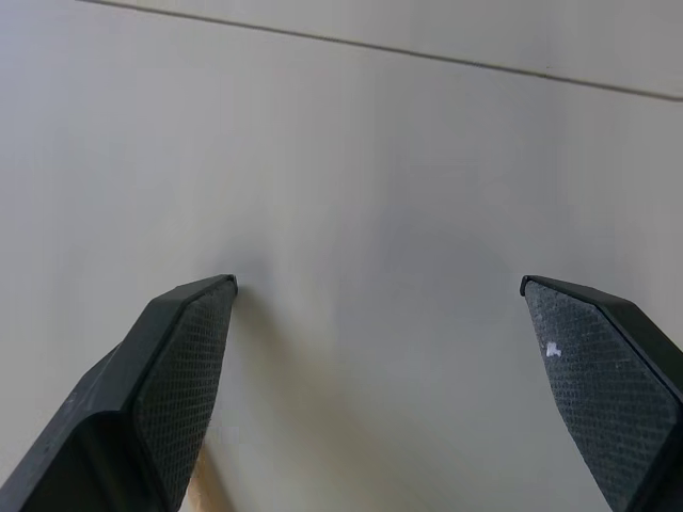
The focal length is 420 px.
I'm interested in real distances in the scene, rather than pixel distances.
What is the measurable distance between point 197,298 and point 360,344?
0.050m

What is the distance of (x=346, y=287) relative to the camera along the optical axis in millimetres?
117

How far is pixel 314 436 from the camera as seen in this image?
0.357 feet

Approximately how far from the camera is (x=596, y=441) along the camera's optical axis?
0.073 meters

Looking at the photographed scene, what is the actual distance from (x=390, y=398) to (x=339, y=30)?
0.365 ft

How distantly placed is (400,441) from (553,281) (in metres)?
0.056

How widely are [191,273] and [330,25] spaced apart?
8.7cm

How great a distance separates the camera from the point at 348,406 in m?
0.111

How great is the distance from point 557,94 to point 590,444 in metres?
0.105

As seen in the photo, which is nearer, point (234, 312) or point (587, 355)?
point (587, 355)

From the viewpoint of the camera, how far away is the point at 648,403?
0.061m

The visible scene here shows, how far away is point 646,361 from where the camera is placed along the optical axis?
0.204ft

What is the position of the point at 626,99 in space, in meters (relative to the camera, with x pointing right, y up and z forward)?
(0.091, 0.050, 0.133)

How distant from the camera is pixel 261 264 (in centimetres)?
11.7

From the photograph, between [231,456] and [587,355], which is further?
[231,456]

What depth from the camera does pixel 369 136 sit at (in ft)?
0.412

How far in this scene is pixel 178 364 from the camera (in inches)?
2.71

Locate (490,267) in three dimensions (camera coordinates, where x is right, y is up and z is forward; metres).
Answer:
(0.042, -0.003, 0.119)

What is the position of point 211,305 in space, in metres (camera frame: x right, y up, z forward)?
(-0.027, -0.010, 0.086)

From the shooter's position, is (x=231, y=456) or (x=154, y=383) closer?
(x=154, y=383)

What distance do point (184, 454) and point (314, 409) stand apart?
0.045m
